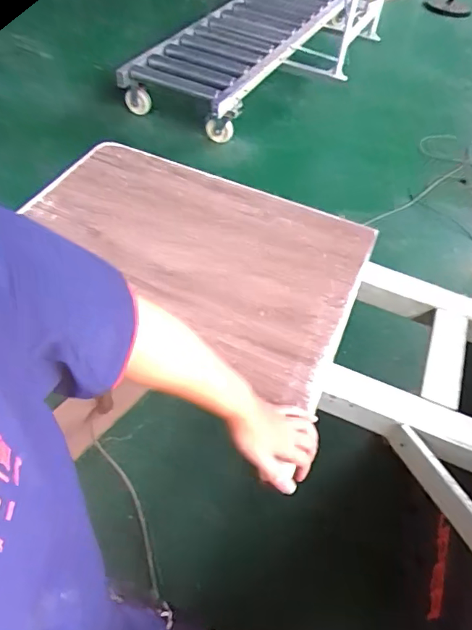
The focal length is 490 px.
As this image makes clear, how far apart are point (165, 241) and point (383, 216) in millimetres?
1952

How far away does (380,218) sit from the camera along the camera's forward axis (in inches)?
104.90

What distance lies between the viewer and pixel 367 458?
1605 mm

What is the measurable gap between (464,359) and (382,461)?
0.738 m

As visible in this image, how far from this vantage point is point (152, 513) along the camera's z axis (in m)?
1.546

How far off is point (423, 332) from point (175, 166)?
2.109 ft

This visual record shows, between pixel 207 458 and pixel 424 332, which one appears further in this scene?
pixel 207 458

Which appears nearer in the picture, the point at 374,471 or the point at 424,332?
the point at 424,332

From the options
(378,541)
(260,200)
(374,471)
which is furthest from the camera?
(374,471)

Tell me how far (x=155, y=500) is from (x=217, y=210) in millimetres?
980

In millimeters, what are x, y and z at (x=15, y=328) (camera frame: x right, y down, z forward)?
(-159, 10, 357)

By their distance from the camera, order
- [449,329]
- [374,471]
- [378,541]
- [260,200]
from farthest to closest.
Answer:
[374,471] → [378,541] → [260,200] → [449,329]

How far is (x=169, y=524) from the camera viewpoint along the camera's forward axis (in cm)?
153.0

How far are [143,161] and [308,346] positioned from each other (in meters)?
0.601

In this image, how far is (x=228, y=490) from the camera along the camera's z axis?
5.152 ft

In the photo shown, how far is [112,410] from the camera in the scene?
5.278 feet

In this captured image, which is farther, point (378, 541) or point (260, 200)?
point (378, 541)

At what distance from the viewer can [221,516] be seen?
1535 mm

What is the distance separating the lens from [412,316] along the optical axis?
1.012m

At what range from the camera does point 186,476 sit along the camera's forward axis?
62.80 inches

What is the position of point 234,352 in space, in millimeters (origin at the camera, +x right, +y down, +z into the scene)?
(-3, 61, 816)

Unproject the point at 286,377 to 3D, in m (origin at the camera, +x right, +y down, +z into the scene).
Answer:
(0.080, 0.100, 0.791)

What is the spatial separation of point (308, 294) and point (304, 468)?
34.4cm
